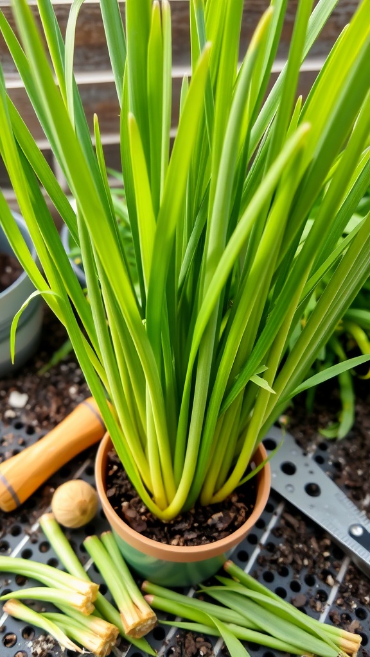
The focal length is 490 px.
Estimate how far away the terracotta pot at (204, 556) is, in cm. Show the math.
Edges: (97, 492), (270, 492)
True size ≈ 14.8 cm
Size in pixels = 270 − 97 = 173 px
Distance from the camera = focal length × true size / size in pixels = 490 × 14.8 / 173 = 41.9 cm
